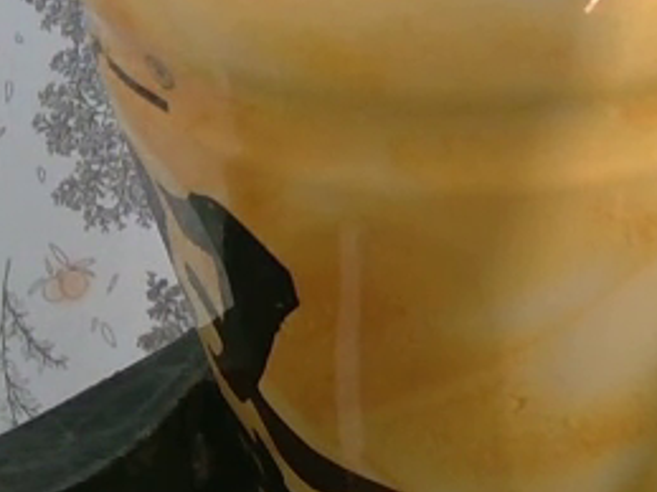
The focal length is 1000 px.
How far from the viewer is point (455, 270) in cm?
6.2

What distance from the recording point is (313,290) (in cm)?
6.7

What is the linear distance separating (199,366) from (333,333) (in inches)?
1.47

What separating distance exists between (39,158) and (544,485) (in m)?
0.326

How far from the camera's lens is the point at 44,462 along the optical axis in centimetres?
8.1

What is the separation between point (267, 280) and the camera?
0.069m

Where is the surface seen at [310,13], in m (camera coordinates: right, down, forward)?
(-0.001, -0.012, 0.054)

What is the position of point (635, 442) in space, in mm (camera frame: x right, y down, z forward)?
(23, 15, 75)

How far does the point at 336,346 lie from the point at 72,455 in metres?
0.025

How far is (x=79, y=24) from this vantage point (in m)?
0.374

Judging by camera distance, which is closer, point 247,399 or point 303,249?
point 303,249

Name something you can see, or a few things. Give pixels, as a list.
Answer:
- amber bottle (478, 191)

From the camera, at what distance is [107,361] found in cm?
37.0

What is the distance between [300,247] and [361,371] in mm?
11

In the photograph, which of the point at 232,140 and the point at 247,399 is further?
the point at 247,399

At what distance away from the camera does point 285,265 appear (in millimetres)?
66

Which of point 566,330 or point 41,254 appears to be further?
point 41,254

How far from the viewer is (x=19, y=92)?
0.378 m
